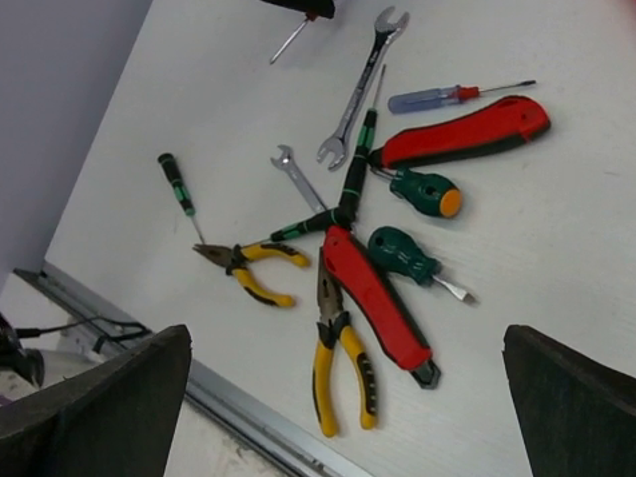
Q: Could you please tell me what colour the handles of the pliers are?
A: The handles of the pliers are yellow and black.
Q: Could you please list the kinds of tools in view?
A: Screwdrivers, pliers, wrenches and utility knives.
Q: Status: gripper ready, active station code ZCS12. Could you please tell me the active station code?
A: The active station code is ZCS12.
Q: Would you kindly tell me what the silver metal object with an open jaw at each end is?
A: It is a wrench.
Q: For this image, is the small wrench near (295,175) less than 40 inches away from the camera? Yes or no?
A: Yes
